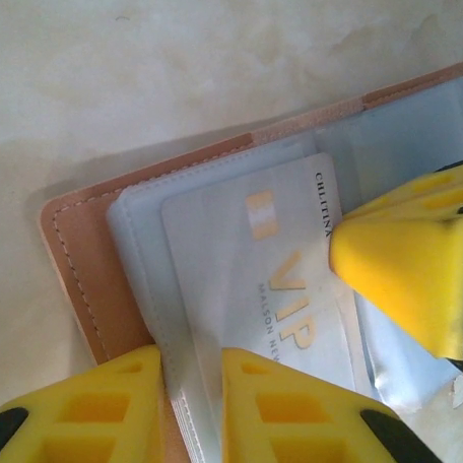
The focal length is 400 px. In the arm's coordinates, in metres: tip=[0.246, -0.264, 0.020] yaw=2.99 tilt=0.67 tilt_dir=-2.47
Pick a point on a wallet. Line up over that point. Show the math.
Wallet: pixel (426, 113)
Where the gripper would land: (192, 368)
Error right in the image ≈ 0.085 m
Error up in the image ≈ 0.072 m
Image right, in the arm's axes = (cos(yaw), sin(yaw)) = (cos(2.99), sin(2.99)) = (-0.989, 0.151)
Image up, in the arm's axes = (-sin(yaw), cos(yaw)) = (-0.151, -0.989)
Move = error right × image right + error up × image up = 0.085 × (-0.989, 0.151) + 0.072 × (-0.151, -0.989) = (-0.095, -0.058) m
Target = tip + move = (0.246, -0.264) + (-0.095, -0.058) = (0.151, -0.322) m
Distance to move = √((-0.095)² + (-0.058)²) = 0.111 m
Lined up before the move (within 0.02 m)? 0.111 ≥ 0.02, so no
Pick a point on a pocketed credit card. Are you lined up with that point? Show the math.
Pocketed credit card: pixel (249, 235)
Where the gripper would land: (192, 368)
Error right in the image ≈ 0.013 m
Error up in the image ≈ 0.031 m
Image right, in the arm's axes = (cos(yaw), sin(yaw)) = (cos(2.99), sin(2.99)) = (-0.989, 0.151)
Image up, in the arm's axes = (-sin(yaw), cos(yaw)) = (-0.151, -0.989)
Move = error right × image right + error up × image up = 0.013 × (-0.989, 0.151) + 0.031 × (-0.151, -0.989) = (-0.018, -0.029) m
Target = tip + move = (0.246, -0.264) + (-0.018, -0.029) = (0.228, -0.293) m
Distance to move = √((-0.018)² + (-0.029)²) = 0.034 m
Lined up (within 0.02 m)? 0.034 ≥ 0.02, so no
